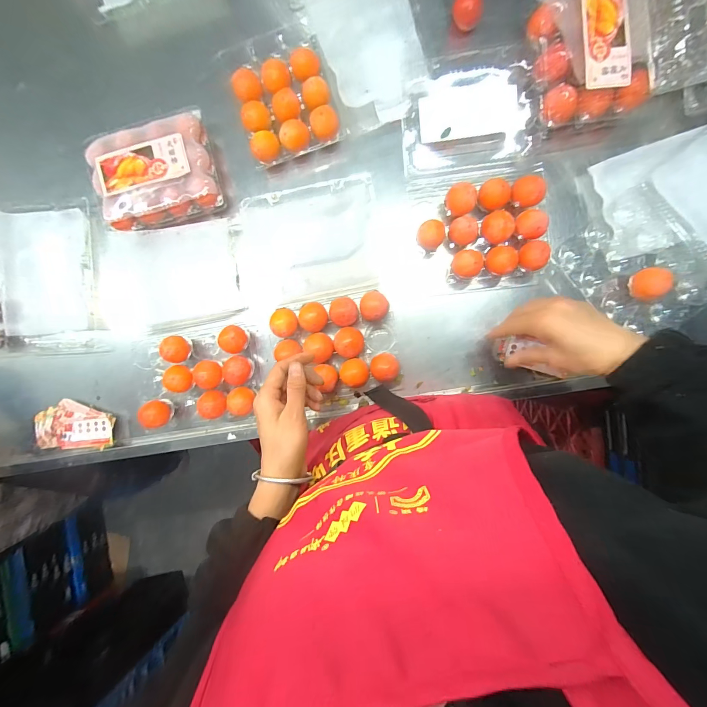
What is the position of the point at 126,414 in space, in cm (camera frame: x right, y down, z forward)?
(-38.6, 10.4, 57.9)

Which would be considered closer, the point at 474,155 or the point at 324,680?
the point at 324,680

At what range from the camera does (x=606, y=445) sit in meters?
0.713

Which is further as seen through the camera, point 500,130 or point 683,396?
point 500,130

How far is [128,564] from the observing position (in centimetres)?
142.3

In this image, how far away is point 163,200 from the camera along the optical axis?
1.662 feet

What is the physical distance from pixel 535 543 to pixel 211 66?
78.8cm

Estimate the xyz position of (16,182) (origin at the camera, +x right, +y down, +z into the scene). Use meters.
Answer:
(-0.561, -0.285, 0.566)

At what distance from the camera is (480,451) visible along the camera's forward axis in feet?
0.810

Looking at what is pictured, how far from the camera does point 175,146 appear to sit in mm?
498

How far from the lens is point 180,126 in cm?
49.9

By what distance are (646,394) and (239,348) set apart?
0.491 m

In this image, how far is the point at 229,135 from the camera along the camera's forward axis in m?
0.586

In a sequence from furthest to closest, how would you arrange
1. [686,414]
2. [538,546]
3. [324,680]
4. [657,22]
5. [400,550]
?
[657,22]
[686,414]
[400,550]
[538,546]
[324,680]

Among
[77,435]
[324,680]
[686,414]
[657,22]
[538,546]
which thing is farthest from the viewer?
[77,435]

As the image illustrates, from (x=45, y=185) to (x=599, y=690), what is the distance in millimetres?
843

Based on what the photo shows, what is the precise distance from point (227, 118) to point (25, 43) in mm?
341

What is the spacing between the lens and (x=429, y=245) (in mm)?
490

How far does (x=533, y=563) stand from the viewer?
0.526 ft

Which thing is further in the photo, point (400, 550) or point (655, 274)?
point (655, 274)

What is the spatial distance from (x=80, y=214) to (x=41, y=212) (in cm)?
5.7

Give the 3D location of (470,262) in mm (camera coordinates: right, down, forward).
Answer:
(163, -126, 472)

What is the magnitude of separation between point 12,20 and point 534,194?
877 mm
